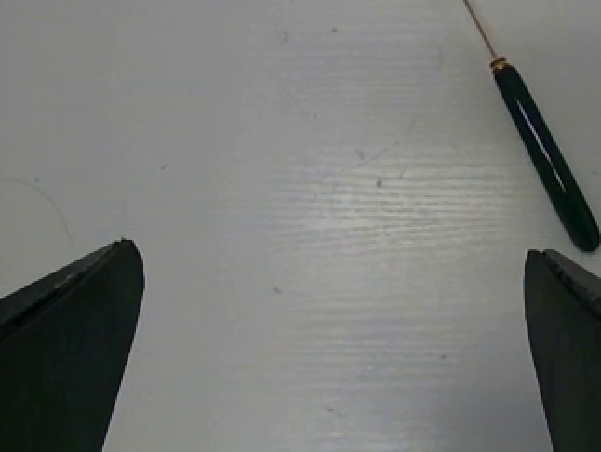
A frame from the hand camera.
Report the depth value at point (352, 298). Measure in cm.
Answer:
about 31.7 cm
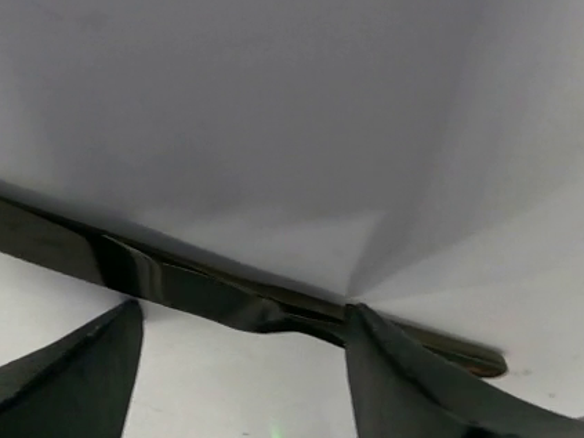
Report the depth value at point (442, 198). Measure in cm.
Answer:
about 12.6 cm
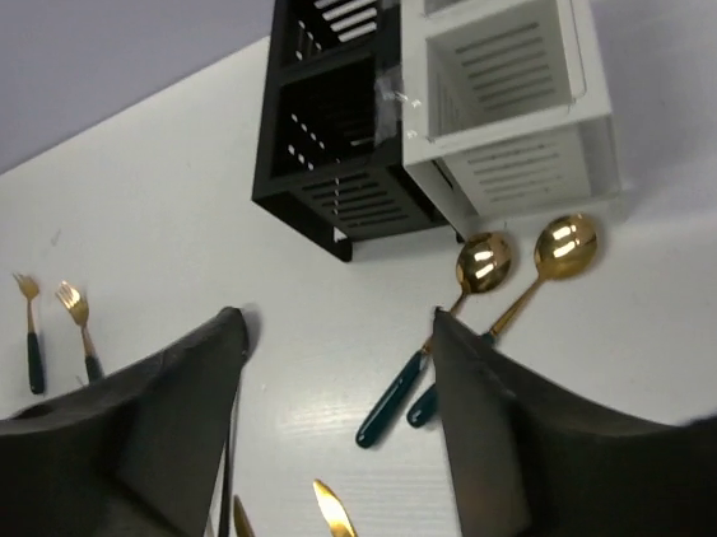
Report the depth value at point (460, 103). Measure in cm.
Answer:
about 33.5 cm
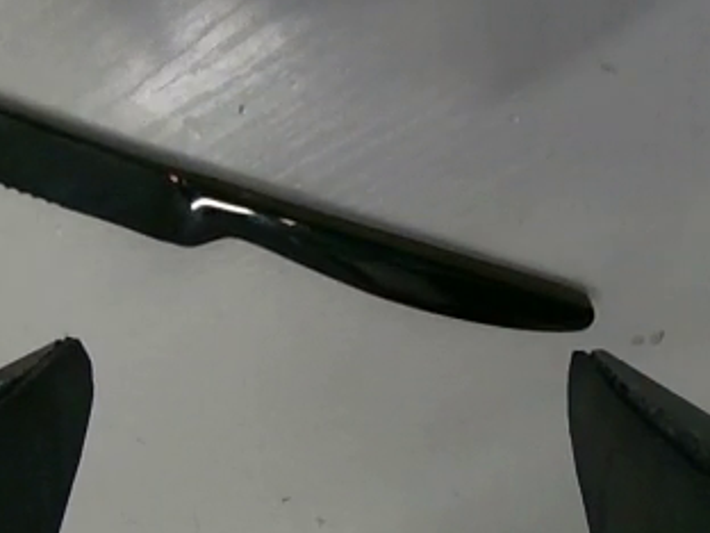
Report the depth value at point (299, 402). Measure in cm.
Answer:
about 25.2 cm
